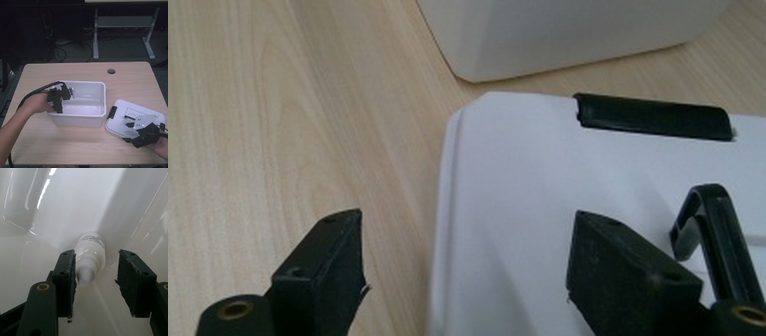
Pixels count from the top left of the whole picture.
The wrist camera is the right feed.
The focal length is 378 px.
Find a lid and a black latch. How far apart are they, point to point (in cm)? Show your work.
Lid: at (548, 200), depth ≈ 14.2 cm
Black latch: at (652, 118), depth ≈ 16.0 cm
Difference across the image ≈ 6.2 cm
Depth difference = 16.0 − 14.2 = 1.8 cm
Straight-line distance = √(difference across the image² + depth difference²) = √(6.2² + 1.8²) = 6.5 cm
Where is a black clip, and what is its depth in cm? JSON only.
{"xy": [707, 225], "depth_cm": 8.8}
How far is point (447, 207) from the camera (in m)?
0.146
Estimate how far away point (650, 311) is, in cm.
6.7
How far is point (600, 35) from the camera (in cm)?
18.5
